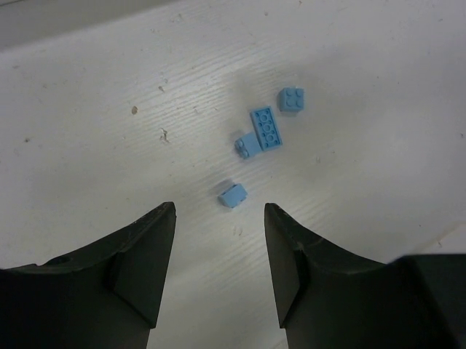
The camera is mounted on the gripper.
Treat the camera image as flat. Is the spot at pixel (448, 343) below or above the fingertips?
Below.
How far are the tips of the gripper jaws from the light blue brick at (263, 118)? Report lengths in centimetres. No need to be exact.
10 cm.
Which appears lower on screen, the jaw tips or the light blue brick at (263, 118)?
The jaw tips.
